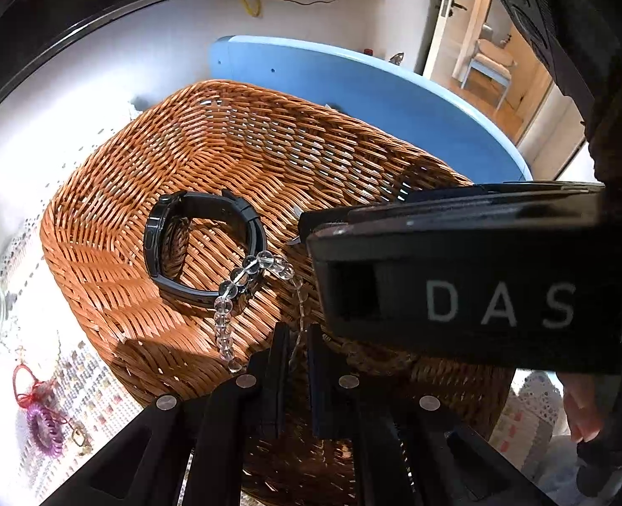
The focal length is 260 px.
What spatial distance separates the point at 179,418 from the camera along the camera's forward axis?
5.7cm

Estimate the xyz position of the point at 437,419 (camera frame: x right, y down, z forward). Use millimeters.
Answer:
(36, 46, 55)

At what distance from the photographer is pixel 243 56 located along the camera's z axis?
242mm

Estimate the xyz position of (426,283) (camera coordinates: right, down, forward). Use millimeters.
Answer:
(19, 5, 39)

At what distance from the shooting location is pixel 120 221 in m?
0.165

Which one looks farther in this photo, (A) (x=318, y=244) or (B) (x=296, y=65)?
(B) (x=296, y=65)

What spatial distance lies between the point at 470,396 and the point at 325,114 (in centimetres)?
18.0

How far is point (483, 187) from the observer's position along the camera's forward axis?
0.356ft

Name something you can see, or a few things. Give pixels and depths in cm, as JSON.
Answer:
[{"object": "basket", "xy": [96, 243], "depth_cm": 14.1}, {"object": "watch", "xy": [198, 243], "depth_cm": 15.5}]

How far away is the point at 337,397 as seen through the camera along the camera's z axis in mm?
72

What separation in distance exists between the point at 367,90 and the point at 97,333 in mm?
271

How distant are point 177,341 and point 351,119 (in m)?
0.168

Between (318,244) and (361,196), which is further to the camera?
(361,196)

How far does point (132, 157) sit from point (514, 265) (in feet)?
0.741

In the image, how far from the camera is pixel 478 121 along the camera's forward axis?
6.45 inches

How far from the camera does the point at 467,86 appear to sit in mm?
2029

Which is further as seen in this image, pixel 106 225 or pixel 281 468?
pixel 106 225

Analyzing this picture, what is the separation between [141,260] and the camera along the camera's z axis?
0.154m
